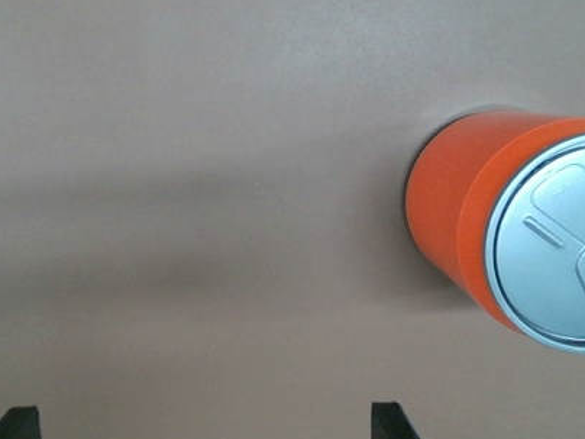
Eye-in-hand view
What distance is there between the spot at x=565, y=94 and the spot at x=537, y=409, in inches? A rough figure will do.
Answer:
14 inches.
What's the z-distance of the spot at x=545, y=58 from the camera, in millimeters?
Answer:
591 millimeters.
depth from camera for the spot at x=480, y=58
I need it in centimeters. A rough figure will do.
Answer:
59 centimeters.
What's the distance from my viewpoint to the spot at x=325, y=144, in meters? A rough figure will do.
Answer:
0.60 meters.
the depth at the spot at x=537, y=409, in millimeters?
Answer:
680 millimeters.
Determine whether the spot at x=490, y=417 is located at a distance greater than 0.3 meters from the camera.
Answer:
Yes.
